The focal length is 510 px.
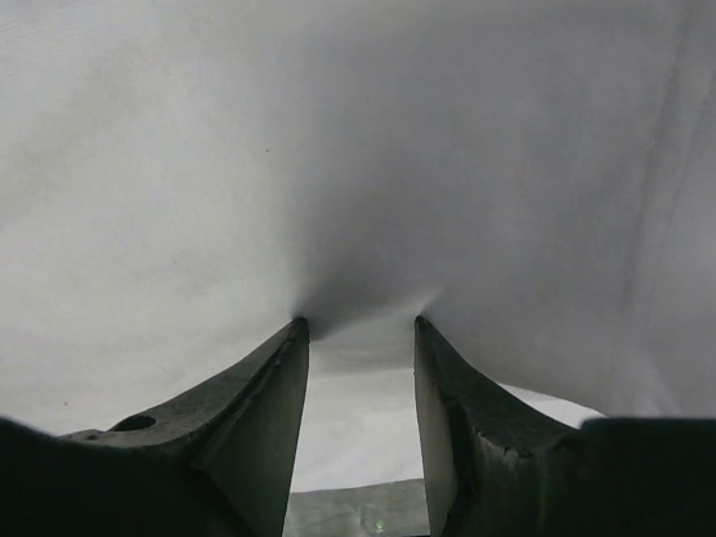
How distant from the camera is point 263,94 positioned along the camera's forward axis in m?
0.103

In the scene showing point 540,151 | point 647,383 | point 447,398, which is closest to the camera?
point 447,398

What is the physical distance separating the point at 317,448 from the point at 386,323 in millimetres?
83

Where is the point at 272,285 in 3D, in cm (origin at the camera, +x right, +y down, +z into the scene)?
(-2.3, 0.5, 14.1)

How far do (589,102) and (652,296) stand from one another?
0.214 feet

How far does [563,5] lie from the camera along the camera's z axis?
0.088 m

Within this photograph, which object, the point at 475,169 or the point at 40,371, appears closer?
the point at 475,169

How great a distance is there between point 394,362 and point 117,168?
97mm

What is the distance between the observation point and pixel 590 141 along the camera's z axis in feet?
0.352

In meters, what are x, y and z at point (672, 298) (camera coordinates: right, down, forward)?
(0.087, 0.008, 0.136)

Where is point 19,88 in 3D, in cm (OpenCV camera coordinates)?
(-6.9, -3.7, 10.5)

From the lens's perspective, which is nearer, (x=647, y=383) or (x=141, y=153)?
(x=141, y=153)

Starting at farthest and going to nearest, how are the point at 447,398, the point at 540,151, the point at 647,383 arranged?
the point at 647,383 > the point at 540,151 > the point at 447,398

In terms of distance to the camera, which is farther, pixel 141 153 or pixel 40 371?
pixel 40 371

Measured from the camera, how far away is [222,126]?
10.8 centimetres

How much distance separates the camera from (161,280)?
142 mm

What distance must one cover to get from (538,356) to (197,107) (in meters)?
0.121

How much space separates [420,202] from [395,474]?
0.478 ft

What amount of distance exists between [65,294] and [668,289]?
0.171 meters

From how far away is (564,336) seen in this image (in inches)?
5.98

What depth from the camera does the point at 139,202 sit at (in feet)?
0.406

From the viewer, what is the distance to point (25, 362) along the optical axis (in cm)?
17.6

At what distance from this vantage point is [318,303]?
145mm
